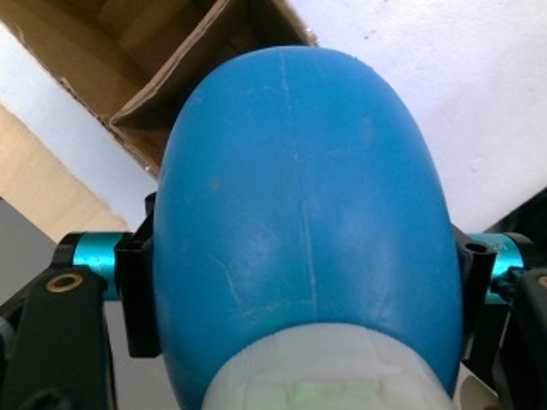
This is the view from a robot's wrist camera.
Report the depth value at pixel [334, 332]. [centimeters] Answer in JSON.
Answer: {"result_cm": 6}
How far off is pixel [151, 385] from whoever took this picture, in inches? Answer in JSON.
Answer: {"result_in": 50}
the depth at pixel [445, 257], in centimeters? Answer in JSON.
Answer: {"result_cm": 8}
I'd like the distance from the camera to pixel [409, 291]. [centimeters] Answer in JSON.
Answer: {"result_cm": 7}
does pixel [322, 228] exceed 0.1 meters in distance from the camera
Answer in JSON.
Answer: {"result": false}
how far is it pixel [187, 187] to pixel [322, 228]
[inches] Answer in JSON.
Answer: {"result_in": 1}
